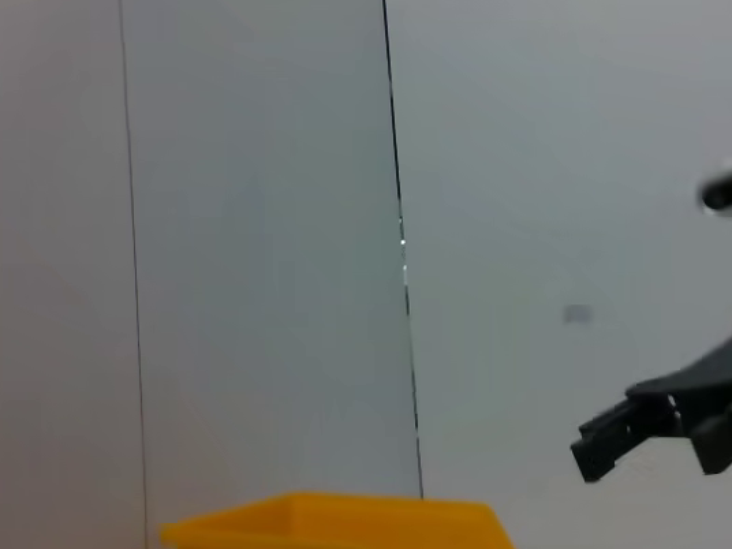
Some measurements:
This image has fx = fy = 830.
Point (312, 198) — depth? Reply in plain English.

It's roughly 33.8 in from the lens.

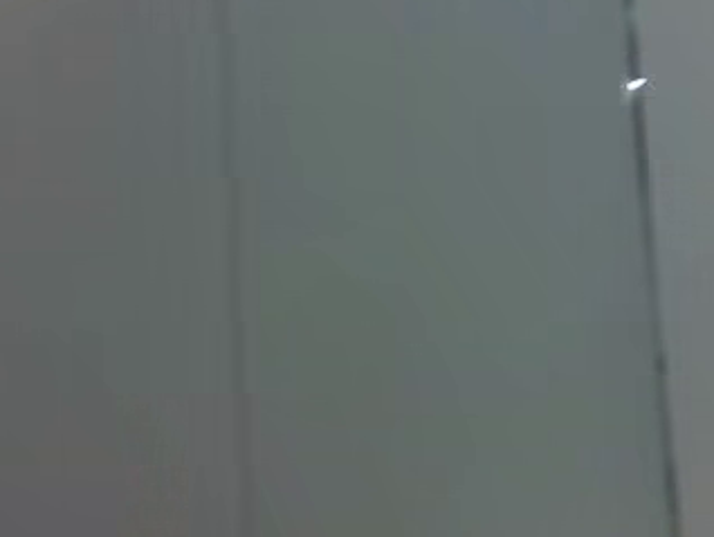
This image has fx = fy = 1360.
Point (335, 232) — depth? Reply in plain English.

It's roughly 27.2 in from the lens.

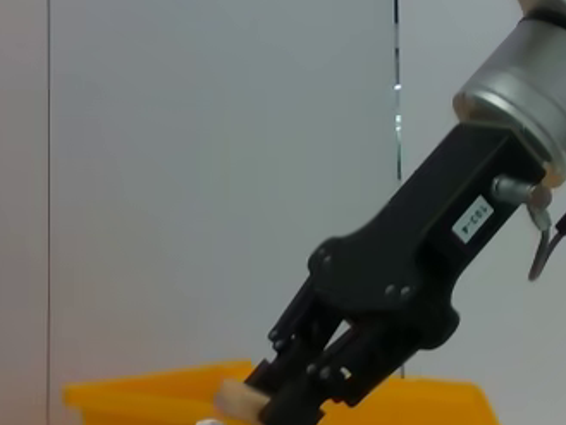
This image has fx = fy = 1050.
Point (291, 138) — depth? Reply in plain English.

It's roughly 33.2 in from the lens.

